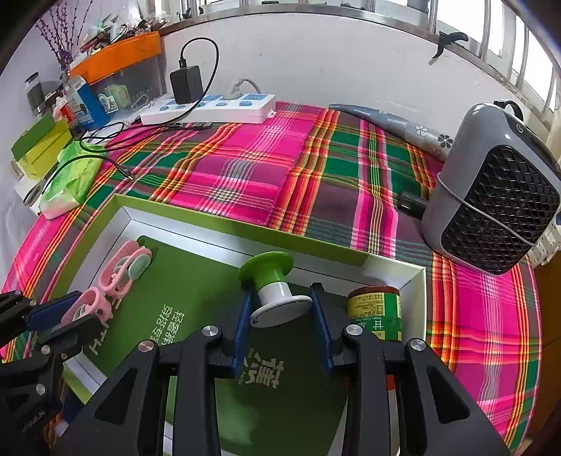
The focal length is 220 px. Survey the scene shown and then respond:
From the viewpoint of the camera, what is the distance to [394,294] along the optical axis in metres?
0.101

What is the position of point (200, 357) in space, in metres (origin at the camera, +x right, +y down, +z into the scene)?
(-0.027, 0.042, 0.062)

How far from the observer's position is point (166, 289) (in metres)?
0.133

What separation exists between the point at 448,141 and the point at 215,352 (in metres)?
0.345

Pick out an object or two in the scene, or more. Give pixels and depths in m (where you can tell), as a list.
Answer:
- grey heater [491, 207]
- green-and-white spool [275, 287]: 0.106 m
- plaid tablecloth [245, 158]: 0.223 m
- small jar [375, 308]: 0.096 m
- white power strip [210, 108]: 0.273 m

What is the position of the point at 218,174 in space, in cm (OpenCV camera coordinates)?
(-6.0, -6.1, 20.3)

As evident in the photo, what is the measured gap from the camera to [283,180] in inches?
7.55

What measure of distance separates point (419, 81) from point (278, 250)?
0.482 m

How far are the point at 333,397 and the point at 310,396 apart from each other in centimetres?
1.3

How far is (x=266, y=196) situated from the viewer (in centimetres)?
18.5

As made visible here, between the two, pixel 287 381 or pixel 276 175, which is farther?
pixel 276 175

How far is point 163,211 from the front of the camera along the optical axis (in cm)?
14.0

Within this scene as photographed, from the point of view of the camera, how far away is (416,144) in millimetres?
250

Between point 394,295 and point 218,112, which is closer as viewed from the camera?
point 394,295

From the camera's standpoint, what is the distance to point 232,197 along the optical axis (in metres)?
0.187

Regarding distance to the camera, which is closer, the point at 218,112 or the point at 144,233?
the point at 144,233

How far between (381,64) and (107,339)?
58.6cm

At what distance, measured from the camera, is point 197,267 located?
14.3 cm
